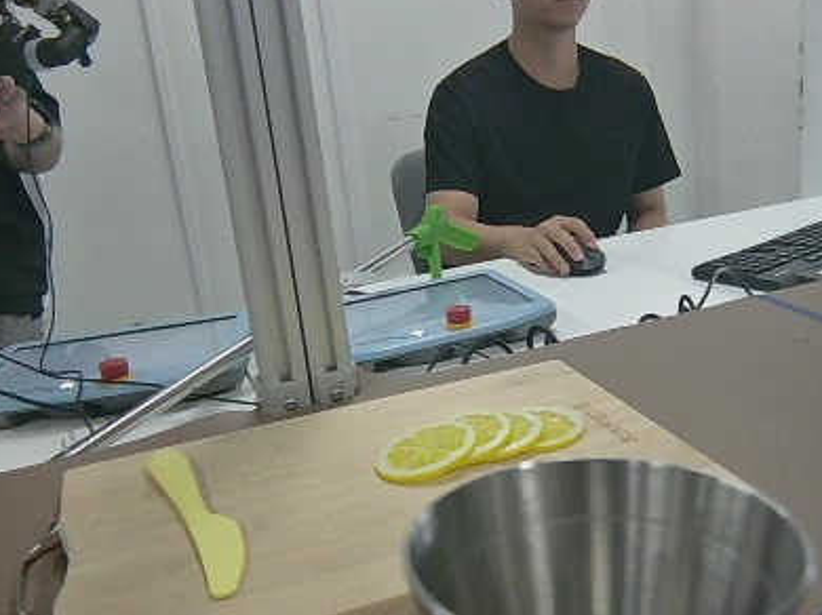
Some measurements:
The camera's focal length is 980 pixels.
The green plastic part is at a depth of one hundred thirty centimetres.
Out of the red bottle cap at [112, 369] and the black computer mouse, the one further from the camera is the black computer mouse.
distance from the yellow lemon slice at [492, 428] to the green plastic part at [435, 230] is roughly seventy-seven centimetres
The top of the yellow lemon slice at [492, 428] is three centimetres above the table.
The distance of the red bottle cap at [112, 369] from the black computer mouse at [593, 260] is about sixty-six centimetres.
